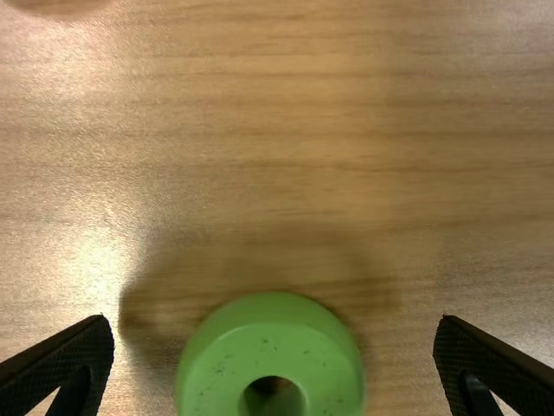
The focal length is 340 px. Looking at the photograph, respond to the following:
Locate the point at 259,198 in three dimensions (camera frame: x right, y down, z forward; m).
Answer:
(-0.004, -0.003, 0.102)

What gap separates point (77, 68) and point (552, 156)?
146mm

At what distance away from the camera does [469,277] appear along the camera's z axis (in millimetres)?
107

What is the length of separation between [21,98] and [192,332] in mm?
85

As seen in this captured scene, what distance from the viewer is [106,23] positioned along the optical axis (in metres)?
0.094

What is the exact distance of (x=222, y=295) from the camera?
10.4cm

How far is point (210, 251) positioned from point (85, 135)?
5.0cm

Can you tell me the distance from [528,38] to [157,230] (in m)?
0.126

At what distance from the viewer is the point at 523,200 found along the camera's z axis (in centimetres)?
10.5

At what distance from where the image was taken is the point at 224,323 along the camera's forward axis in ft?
0.294

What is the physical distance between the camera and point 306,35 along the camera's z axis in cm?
9.7

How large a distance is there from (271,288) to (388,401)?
56 millimetres

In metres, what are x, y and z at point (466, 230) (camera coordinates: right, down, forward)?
(0.062, 0.006, 0.106)

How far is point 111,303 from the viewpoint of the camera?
103 millimetres

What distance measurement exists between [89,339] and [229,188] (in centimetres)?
5.4

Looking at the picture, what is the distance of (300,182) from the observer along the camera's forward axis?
4.00 inches

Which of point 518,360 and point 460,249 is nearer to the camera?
point 518,360

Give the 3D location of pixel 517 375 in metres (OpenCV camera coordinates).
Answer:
(0.046, 0.031, 0.062)

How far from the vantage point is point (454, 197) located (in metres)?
0.104
